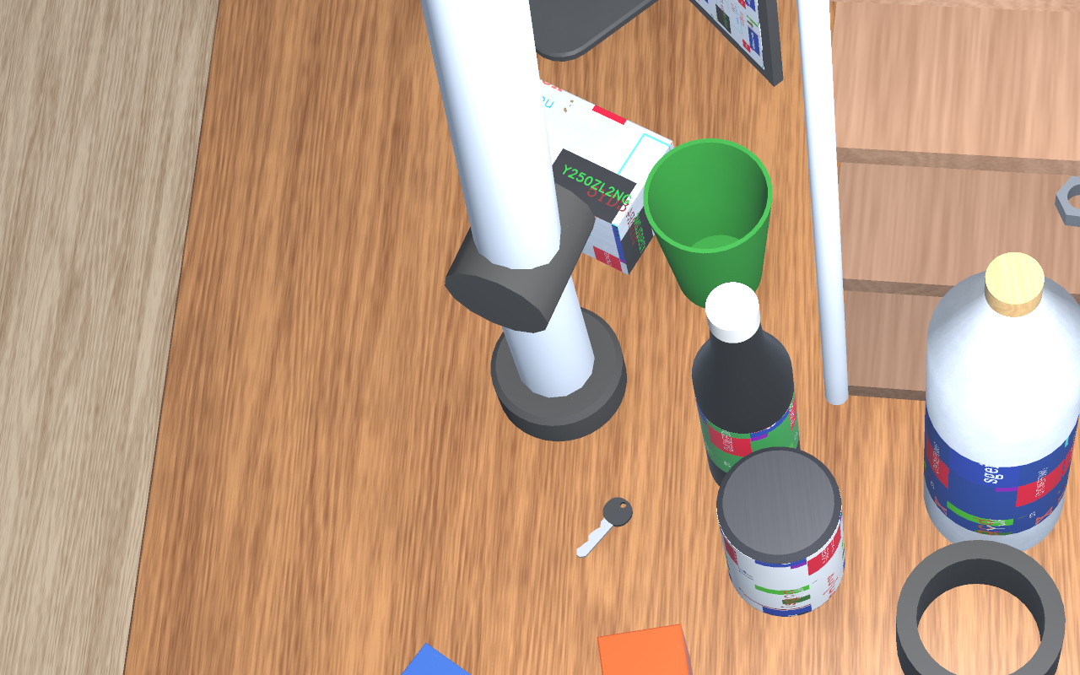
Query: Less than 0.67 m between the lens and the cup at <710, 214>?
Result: no
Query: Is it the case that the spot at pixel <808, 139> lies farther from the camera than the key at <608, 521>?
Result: no
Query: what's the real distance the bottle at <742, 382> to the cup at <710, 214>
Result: about 0.23 m
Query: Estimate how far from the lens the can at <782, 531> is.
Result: about 1.41 m
